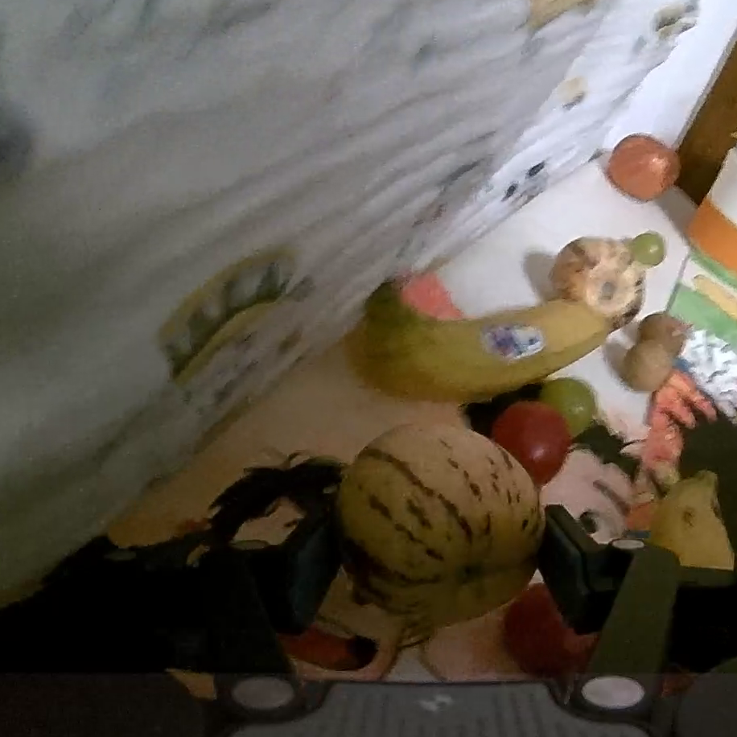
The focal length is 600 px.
The true width of the striped melon is 4.5 cm.
The distance between the lens and the tomato @ (533, 433) is 21.7 cm.
The estimated depth of the striped melon from the camera is 12.0 cm.
The small banana @ (407, 352) sits 20.6 cm from the camera.
